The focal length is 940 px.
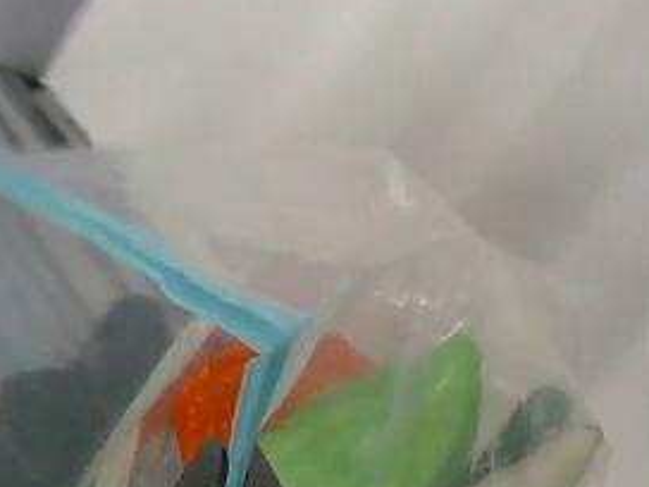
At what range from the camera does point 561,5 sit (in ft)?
1.268

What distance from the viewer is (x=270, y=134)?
0.457 meters

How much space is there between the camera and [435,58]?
41.4cm

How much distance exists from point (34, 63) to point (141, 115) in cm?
11.2

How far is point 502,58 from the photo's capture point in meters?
0.398

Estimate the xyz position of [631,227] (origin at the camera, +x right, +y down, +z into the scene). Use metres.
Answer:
(0.113, -0.005, 0.363)

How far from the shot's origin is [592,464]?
1.165ft

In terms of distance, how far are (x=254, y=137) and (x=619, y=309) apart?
0.630ft

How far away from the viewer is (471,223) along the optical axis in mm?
397

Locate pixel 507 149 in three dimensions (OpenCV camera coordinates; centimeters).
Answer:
(7.2, -3.7, 39.2)

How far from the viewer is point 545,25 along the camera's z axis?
0.389 m

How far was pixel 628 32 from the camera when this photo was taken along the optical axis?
1.220ft

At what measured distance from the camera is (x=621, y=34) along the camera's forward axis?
37.3cm

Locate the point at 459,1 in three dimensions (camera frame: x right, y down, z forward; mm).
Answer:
(55, -99, 411)
